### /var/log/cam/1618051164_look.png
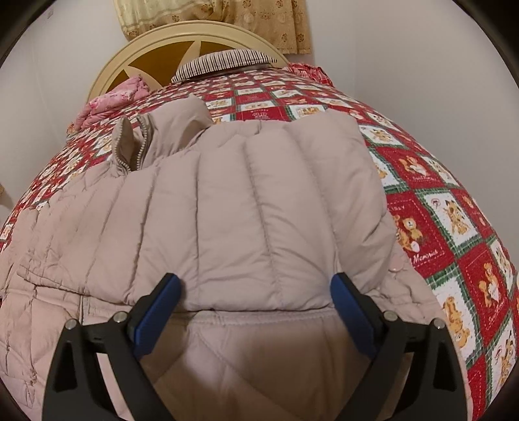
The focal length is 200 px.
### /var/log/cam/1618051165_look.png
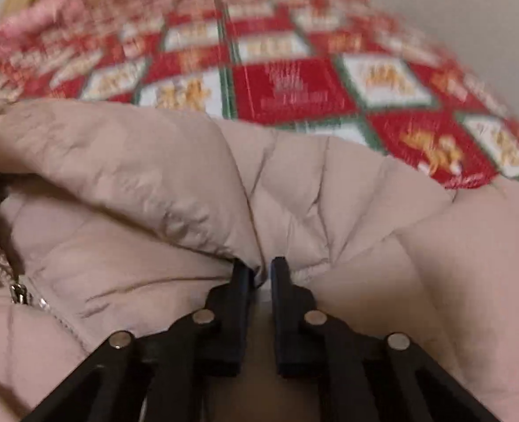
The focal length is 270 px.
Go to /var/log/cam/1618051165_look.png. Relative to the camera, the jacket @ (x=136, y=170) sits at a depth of 100 mm.
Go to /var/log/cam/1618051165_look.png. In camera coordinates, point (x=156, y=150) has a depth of 108 mm.
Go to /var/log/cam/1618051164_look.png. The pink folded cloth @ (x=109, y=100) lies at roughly 810 mm from the camera.
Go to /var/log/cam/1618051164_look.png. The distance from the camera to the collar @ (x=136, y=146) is 217 mm.
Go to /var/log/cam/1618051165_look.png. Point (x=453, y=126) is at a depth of 175 mm.
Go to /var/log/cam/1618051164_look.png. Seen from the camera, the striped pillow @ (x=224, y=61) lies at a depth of 881 mm.
